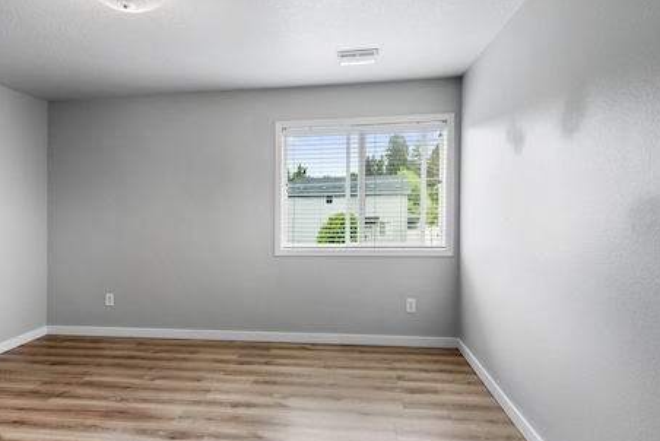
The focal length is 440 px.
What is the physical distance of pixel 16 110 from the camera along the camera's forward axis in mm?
4030

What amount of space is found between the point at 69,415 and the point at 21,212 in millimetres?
2413

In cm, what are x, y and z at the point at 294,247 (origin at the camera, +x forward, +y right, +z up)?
(434, -37, -27)

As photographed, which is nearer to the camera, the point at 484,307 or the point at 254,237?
the point at 484,307

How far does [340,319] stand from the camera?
14.0 ft

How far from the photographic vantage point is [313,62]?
3560 millimetres

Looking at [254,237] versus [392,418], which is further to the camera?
[254,237]

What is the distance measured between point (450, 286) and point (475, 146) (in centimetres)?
132

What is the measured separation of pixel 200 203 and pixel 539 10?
3162 millimetres

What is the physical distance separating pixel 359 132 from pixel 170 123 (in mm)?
1894

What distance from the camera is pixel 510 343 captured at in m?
2.83

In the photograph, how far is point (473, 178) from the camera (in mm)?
3740

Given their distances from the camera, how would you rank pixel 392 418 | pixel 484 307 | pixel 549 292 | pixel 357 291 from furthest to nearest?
pixel 357 291 → pixel 484 307 → pixel 392 418 → pixel 549 292

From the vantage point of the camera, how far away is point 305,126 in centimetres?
429

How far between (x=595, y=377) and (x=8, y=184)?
4676mm

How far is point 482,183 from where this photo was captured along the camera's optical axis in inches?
138

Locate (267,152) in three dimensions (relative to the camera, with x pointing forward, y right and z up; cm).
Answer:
(430, -62, 66)

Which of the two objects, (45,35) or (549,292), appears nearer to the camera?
(549,292)

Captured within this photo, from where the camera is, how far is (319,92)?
168 inches

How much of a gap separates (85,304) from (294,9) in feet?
11.9

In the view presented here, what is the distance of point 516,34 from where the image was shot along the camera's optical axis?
2826 millimetres

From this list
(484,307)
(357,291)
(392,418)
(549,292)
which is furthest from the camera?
(357,291)

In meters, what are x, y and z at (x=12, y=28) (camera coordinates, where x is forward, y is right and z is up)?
(2.70, -2.04, 1.23)
